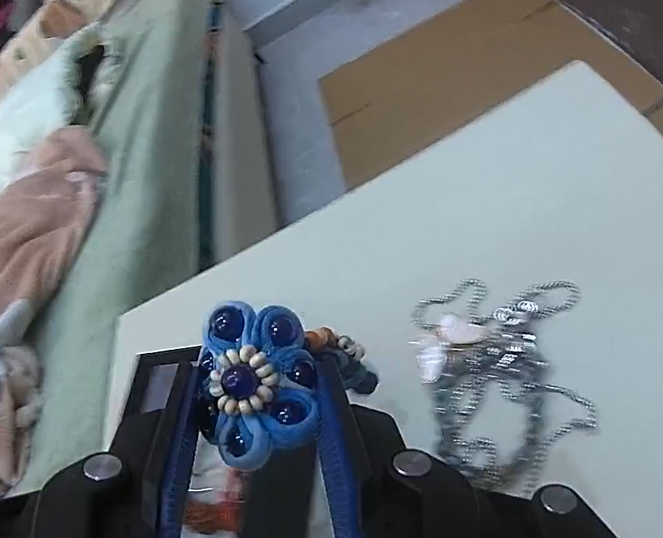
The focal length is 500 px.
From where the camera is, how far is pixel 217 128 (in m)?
0.935

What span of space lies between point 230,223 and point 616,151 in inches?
23.84

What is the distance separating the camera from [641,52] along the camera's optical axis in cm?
77.0

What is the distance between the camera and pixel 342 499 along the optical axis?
8.0 cm

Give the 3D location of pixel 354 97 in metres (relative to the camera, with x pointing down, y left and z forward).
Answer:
(-0.442, -0.068, 1.238)

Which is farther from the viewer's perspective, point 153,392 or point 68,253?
point 68,253

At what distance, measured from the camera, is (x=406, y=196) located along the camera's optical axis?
33.4cm

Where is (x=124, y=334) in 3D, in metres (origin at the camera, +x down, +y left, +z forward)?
(0.060, 0.181, 0.412)

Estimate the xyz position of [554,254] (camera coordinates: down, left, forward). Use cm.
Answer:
(-0.7, -12.3, 25.4)

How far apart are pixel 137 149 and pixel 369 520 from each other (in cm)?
69.3

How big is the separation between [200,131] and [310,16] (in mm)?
1040

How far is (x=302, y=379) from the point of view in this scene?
0.385 ft

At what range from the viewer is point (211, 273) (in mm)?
396

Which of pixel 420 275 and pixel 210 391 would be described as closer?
pixel 210 391

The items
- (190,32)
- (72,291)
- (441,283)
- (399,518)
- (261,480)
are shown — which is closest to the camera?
(399,518)

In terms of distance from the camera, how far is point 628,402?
194 mm

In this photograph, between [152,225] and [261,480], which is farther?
[152,225]

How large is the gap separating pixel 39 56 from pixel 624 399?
2002 millimetres

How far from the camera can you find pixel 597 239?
24.2cm

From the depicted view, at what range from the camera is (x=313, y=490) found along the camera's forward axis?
0.252 metres

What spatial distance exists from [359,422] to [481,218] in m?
0.221

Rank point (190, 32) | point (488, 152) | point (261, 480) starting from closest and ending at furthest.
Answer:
point (261, 480) → point (488, 152) → point (190, 32)

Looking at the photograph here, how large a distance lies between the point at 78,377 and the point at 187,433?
396 millimetres
